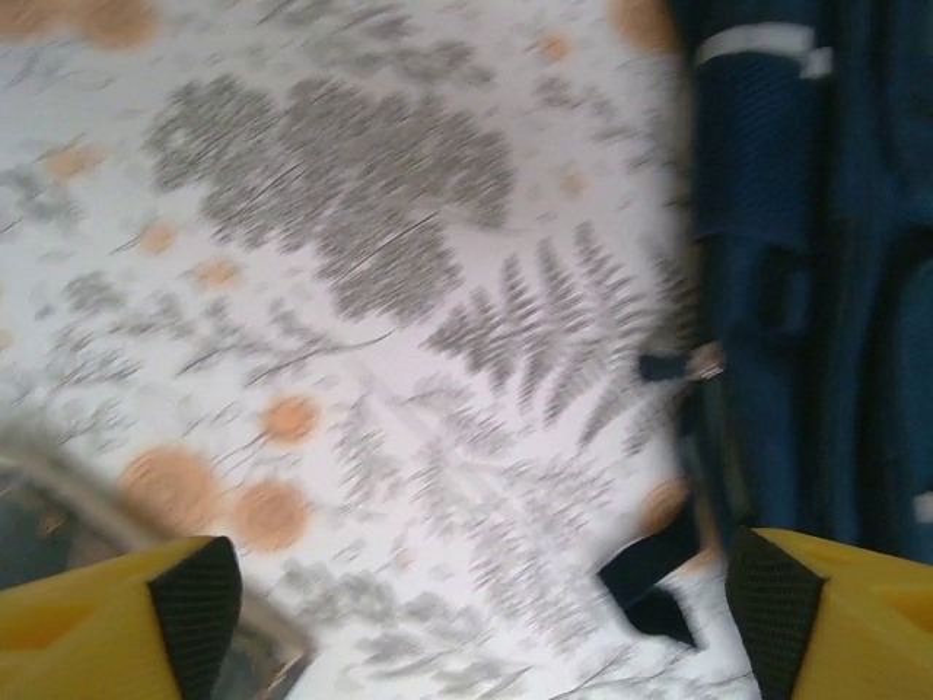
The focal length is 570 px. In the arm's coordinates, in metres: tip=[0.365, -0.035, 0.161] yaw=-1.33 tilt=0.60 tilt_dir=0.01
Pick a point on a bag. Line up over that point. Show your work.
Bag: at (808, 409)
Spot straight below the gripper: (426, 479)
Error right in the picture ≈ 0.142 m
Error up in the picture ≈ 0.026 m
Picture right, in the arm's axes = (cos(yaw), sin(yaw)) = (cos(-1.33), sin(-1.33)) = (0.238, -0.971)
Picture up, in the arm's axes = (-sin(yaw), cos(yaw)) = (0.971, 0.238)
Move = error right × picture right + error up × picture up = 0.142 × (0.238, -0.971) + 0.026 × (0.971, 0.238) = (0.059, -0.132) m
Goal = tip + move = (0.365, -0.035) + (0.059, -0.132) = (0.424, -0.167) m
Length of the move = √(0.059² + (-0.132)²) = 0.145 m
Already lined up (within 0.02 m)? 0.145 ≥ 0.02, so no
